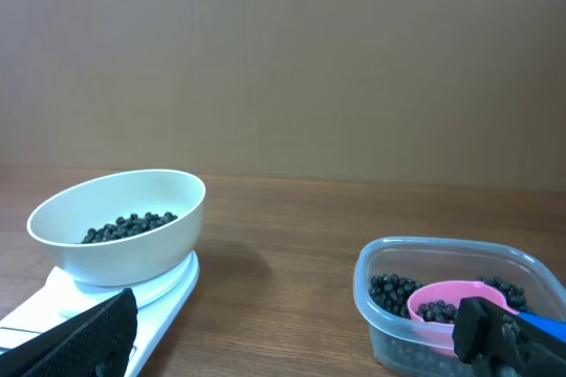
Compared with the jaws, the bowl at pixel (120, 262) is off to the left.
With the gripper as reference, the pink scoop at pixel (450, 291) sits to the right.
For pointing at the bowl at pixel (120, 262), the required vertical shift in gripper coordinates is down.
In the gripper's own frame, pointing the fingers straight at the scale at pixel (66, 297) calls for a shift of 0.225 metres to the left and 0.158 metres down.
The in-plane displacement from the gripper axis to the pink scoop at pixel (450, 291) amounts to 0.132 metres to the right and 0.139 metres down.
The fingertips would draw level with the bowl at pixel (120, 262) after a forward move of 0.168 metres.
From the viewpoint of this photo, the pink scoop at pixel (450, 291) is 0.303 metres away.
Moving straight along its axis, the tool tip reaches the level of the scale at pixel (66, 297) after 0.175 metres.
